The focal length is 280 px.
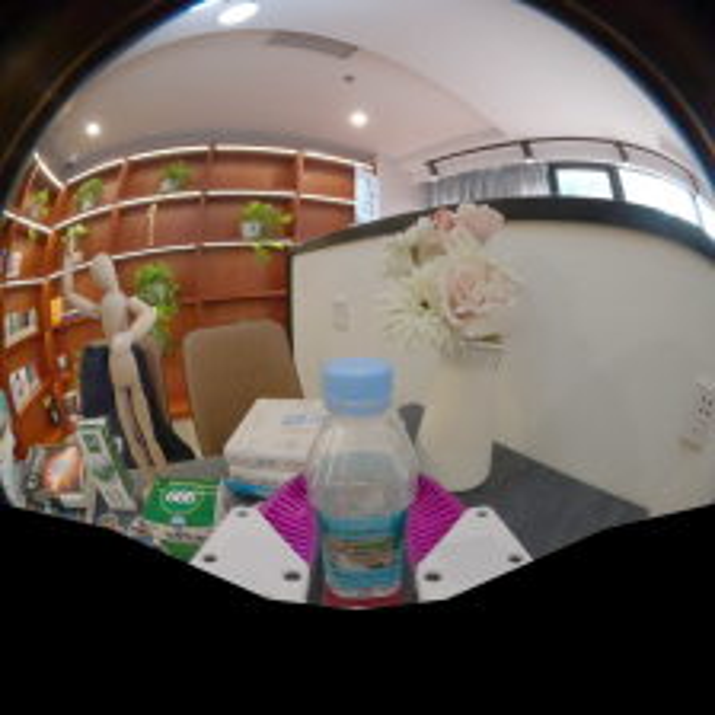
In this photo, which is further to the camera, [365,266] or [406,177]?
[406,177]

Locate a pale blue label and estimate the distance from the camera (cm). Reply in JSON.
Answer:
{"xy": [362, 553], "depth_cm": 10.1}

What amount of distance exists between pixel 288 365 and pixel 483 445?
777mm

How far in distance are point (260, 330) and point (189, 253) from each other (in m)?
1.478

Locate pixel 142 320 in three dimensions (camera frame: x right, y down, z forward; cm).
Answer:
(-19.3, -3.1, 19.0)

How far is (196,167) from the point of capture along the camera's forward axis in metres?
1.576

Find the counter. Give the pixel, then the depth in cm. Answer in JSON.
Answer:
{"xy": [544, 489], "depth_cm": 30.7}

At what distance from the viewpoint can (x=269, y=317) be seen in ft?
7.419

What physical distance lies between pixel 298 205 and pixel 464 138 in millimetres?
1592

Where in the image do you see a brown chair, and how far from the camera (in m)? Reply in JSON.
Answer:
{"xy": [231, 371], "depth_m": 0.853}

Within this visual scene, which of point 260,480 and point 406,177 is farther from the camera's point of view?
point 406,177

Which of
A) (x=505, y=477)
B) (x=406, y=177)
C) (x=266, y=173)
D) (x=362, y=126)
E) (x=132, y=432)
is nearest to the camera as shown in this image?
(x=132, y=432)

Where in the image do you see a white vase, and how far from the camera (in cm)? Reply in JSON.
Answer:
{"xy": [464, 410], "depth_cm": 31.6}

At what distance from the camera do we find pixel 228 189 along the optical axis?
1.673 metres

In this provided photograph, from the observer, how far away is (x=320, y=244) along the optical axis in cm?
90.8

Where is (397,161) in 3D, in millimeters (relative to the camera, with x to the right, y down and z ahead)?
(388, -1986, 2315)

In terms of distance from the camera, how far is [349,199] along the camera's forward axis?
2.257m

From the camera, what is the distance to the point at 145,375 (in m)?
0.706

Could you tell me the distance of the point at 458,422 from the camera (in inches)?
12.64

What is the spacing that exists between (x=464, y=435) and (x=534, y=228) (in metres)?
0.338

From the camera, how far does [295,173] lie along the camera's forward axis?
1950 mm

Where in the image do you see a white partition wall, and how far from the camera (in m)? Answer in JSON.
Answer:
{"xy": [592, 320], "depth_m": 0.291}
